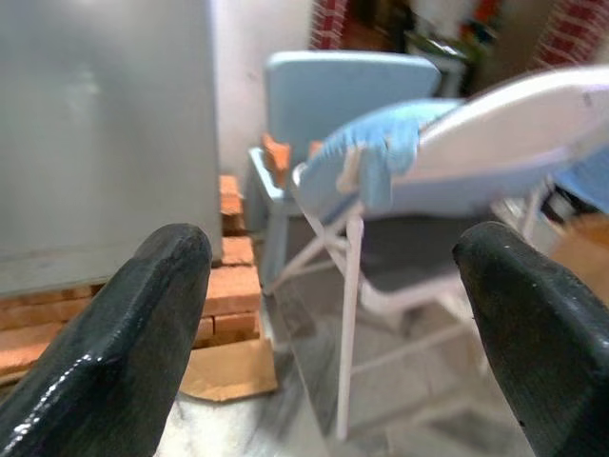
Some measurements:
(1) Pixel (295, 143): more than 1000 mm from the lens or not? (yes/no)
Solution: No
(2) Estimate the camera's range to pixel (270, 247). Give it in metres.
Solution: 1.012 m
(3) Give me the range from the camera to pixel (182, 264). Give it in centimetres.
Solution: 8.1 cm
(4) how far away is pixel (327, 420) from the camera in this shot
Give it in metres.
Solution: 0.846 m
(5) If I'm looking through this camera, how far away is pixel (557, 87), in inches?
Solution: 16.0 in
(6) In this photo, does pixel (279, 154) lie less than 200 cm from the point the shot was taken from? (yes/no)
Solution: Yes
